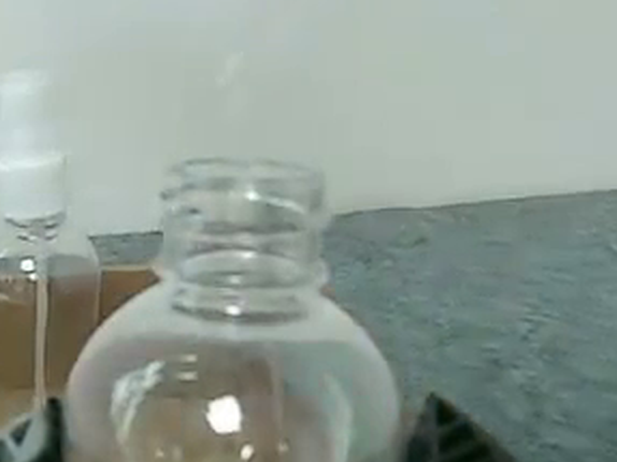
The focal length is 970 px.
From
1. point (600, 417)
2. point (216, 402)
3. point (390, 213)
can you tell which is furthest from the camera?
point (390, 213)

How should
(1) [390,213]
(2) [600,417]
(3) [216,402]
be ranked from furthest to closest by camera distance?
(1) [390,213]
(2) [600,417]
(3) [216,402]

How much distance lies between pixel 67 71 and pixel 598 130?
35.9 centimetres

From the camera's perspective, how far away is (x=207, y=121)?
550 millimetres

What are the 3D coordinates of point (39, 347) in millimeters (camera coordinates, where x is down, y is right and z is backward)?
(42, -96, -340)

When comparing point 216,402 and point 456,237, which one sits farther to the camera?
point 456,237

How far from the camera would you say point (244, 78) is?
54.7 centimetres

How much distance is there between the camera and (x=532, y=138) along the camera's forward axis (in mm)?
655

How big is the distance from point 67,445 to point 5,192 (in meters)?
0.20

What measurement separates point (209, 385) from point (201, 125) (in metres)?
0.44

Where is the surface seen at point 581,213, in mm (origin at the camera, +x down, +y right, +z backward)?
(-10, 157, -594)

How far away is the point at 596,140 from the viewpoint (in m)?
0.68

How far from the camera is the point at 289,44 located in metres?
0.55

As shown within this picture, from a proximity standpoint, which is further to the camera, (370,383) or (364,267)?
(364,267)

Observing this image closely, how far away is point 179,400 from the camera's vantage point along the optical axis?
0.376 ft

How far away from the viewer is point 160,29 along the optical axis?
510 millimetres

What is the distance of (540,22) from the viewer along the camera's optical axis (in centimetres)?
61.1

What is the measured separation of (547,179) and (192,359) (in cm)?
58.5

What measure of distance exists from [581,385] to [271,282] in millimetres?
361

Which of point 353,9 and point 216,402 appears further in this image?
point 353,9

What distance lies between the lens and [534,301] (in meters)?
0.50

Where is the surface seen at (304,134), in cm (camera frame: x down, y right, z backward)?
(-5.7, -0.3, -58.3)

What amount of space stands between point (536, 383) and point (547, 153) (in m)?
0.26
